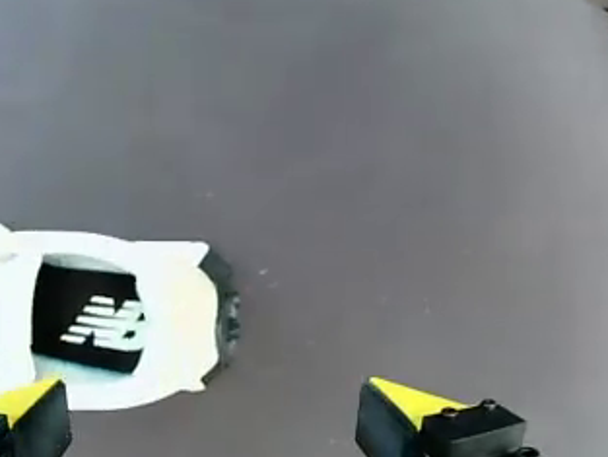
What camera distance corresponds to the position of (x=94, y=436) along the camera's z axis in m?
0.226

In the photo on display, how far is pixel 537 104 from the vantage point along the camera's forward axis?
0.333 meters

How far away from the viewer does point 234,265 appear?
0.261 m

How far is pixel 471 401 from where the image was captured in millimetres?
278

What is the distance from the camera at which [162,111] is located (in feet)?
0.879

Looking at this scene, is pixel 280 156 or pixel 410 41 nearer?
pixel 280 156

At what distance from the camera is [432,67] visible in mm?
315

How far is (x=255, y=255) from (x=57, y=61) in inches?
8.50

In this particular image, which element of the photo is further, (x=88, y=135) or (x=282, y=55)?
(x=282, y=55)

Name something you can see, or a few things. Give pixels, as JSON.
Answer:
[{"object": "printed insole", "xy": [107, 325]}]

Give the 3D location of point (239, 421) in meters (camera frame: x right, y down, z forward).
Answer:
(-0.038, 0.126, 0.247)

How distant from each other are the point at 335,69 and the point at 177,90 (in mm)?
119

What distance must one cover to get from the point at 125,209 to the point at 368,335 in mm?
184

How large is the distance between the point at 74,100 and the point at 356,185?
21.4 cm

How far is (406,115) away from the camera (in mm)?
301

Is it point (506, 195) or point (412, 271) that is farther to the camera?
point (506, 195)

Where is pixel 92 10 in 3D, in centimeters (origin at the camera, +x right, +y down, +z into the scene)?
(-16.4, -18.2, 27.0)

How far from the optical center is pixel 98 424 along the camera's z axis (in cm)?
22.8
